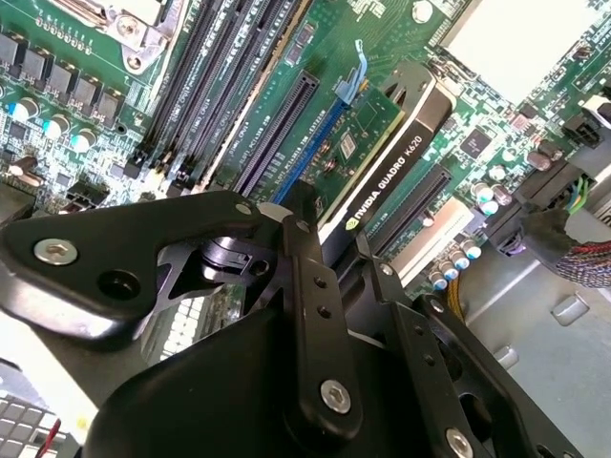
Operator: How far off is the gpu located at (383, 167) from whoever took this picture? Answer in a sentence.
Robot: The estimated depth of the gpu located at (383, 167) from the camera is 11.9 cm.
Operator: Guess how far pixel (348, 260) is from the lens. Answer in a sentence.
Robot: Relative to the camera, pixel (348, 260) sits at a depth of 13.2 cm.
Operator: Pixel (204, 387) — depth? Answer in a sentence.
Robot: The z-distance from the camera to pixel (204, 387) is 6.1 cm.
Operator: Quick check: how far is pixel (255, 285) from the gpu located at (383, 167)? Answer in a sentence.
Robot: The vector from pixel (255, 285) to the gpu located at (383, 167) has a length of 5.4 cm.
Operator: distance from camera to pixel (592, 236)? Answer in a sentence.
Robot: The camera is separated from pixel (592, 236) by 17.4 cm.
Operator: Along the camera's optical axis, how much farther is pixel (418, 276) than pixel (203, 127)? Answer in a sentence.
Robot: Relative to pixel (203, 127), pixel (418, 276) is further back by 4.4 cm.
